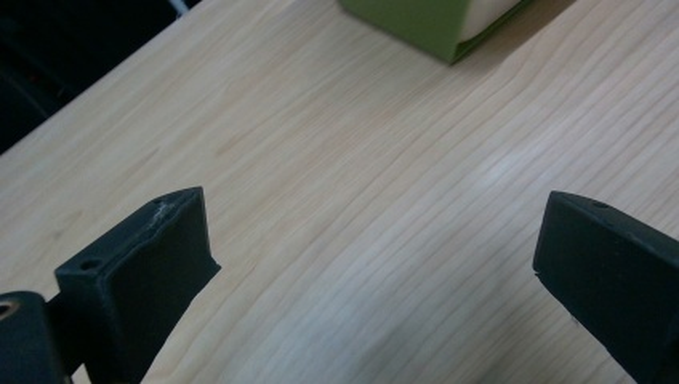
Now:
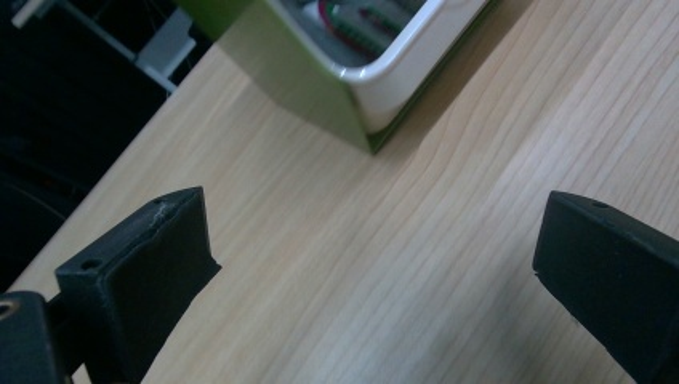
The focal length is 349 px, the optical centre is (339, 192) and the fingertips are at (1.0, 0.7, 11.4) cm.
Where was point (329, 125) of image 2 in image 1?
[403, 33]
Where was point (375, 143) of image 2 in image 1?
[459, 52]
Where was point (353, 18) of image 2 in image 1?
out of view
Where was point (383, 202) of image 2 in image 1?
[456, 107]
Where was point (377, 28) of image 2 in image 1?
out of view
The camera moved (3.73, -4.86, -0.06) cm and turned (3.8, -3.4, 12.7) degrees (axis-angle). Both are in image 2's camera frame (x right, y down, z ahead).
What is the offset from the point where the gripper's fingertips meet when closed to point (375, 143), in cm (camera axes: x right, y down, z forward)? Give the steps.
Match in image 1: (459, 52)
Lens distortion: small
With the camera's turn undone = (459, 52) rotated by (-3.8, 3.4, -12.7) degrees = (448, 51)
Disparity in y = 51 - 143 = -92 px
Pixels from centre = 51 - 192 = -141 px
Depth = (focal length × move down - pixels from centre × move ahead) / disparity = (349 × (-4.86) - (-141) × (-0.06)) / (-92) = (-1696.14 - 8.46) / (-92) = -1704.6 / (-92) = 18.5 cm
Right of the camera = (x - centre x) × depth / focal length = (375 - 339) × 18.5 / 349 = 1.9 cm
Down from the camera = (y - centre y) × depth / focal length = (143 - 192) × 18.5 / 349 = -2.6 cm
From the fingertips = (right, down, depth) - fingertips = (1.9, -2.6, 18.5) - (1.0, 0.7, 11.4) = (0.9, -3.3, 7.1) cm
Would the fingertips close on that exact spot? no
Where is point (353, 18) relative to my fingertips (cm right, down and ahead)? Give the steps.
Match in image 1: out of view, so can't triangulate
Depth ≈ 15.1 cm
Right of the camera = (x - centre x) × depth / focal length = (353 - 339) × 15.1 / 349 = 0.6 cm
Down from the camera = (y - centre y) × depth / focal length = (18 - 192) × 15.1 / 349 = -7.5 cm
From the fingertips = (right, down, depth) - fingertips = (0.6, -7.5, 15.1) - (1.0, 0.7, 11.4) = (-0.4, -8.2, 3.7) cm
Would the fingertips close on that exact spot? no
